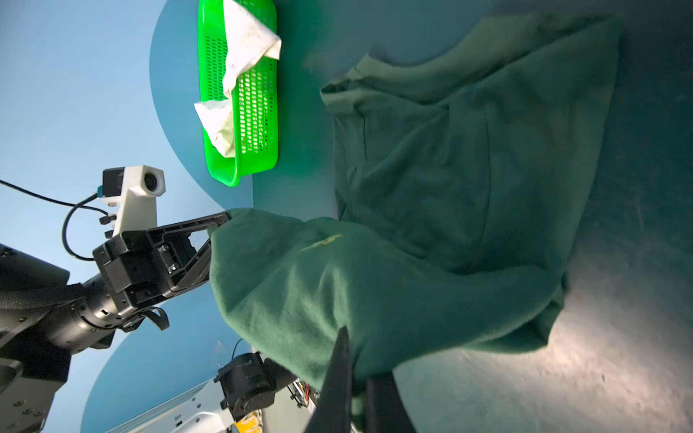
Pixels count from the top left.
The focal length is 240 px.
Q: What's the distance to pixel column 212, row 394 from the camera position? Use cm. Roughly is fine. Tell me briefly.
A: Estimated at 43 centimetres.
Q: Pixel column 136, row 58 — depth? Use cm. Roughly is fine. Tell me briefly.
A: 52 centimetres.
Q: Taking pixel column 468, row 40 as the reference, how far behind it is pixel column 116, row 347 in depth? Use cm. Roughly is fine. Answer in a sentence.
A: The gap is 40 centimetres.
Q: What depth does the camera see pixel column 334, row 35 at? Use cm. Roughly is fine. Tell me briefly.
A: Somewhere near 34 centimetres.
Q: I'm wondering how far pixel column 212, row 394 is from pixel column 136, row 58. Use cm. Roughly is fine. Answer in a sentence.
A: The distance is about 65 centimetres.
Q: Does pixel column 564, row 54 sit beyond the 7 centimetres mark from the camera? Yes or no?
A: yes
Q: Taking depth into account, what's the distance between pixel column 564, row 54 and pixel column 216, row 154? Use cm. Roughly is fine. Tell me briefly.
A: Roughly 64 centimetres.
